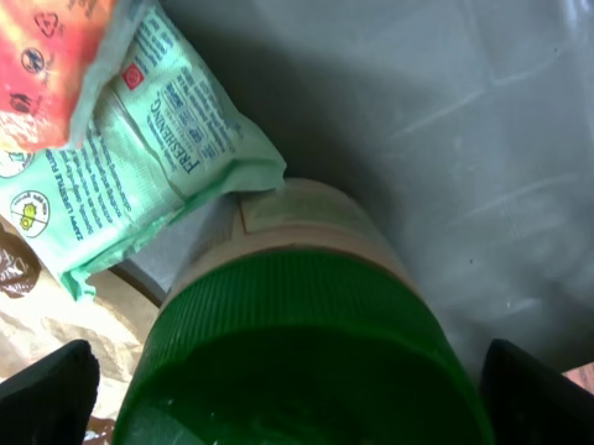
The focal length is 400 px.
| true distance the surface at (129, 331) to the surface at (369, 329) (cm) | 11 |
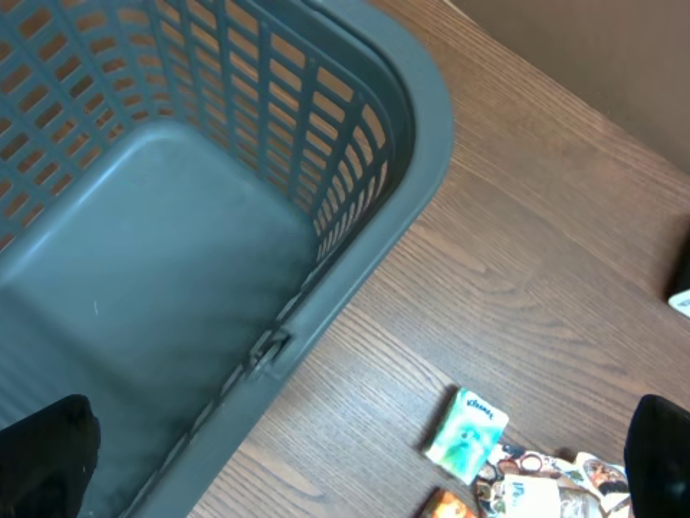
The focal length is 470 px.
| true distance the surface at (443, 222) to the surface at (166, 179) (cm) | 29 |
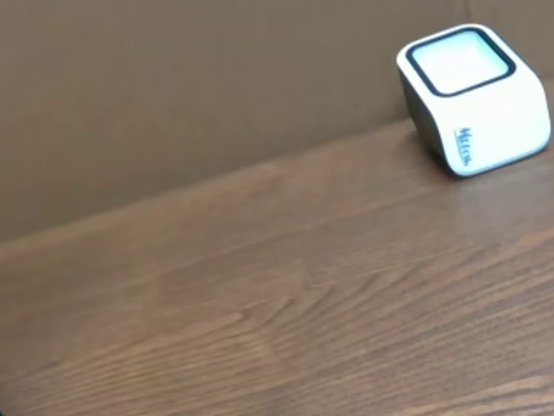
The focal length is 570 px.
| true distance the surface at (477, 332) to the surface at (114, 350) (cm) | 26 |
